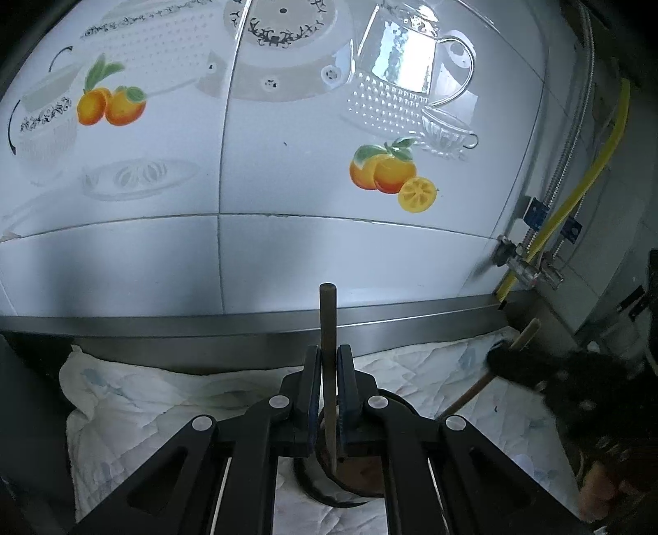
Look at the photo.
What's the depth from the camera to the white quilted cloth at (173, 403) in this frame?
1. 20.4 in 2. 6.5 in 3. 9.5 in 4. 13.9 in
3
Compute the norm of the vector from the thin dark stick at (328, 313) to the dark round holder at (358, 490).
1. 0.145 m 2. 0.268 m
1
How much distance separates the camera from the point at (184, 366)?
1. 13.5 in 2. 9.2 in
2
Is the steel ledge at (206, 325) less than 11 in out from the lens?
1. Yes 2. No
1
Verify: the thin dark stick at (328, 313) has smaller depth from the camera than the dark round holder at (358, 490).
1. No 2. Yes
2
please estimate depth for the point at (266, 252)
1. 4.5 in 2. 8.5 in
2
